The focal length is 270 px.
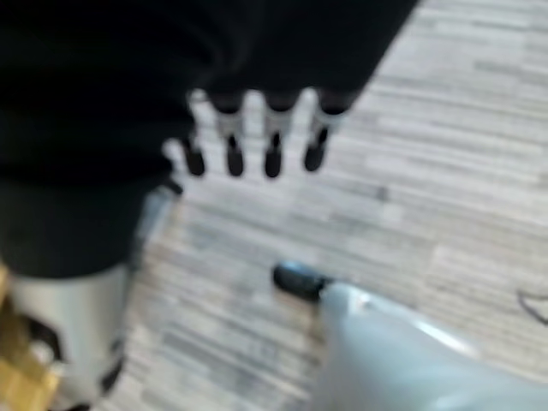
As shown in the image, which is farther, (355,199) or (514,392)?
(355,199)

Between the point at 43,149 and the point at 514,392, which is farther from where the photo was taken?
the point at 514,392

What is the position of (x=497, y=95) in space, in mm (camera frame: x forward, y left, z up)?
(608, -536, 278)

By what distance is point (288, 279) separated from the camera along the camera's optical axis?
57.9 centimetres

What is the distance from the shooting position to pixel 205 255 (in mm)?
666

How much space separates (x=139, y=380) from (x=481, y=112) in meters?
0.982

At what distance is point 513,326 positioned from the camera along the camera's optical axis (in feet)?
1.611

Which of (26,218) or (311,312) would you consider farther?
(311,312)

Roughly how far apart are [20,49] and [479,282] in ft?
2.252

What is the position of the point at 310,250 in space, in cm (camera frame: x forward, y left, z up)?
(61.3, -11.2, -7.3)

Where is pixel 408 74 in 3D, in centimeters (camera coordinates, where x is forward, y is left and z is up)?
(67.5, -36.8, 36.0)

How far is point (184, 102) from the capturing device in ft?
0.414

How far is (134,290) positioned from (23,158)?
2.134 ft

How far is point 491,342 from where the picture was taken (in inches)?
19.35

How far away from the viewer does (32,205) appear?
126 mm

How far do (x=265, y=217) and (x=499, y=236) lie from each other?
1.575ft

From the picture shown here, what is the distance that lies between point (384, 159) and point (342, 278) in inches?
11.54

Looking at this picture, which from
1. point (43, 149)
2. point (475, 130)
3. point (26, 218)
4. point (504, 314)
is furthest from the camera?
point (475, 130)

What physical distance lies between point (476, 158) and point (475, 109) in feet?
0.407

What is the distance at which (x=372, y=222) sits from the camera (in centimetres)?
59.9

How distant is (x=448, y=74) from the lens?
65.0cm

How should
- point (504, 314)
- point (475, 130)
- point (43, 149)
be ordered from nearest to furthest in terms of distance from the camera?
point (43, 149), point (504, 314), point (475, 130)

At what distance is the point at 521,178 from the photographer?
554 mm
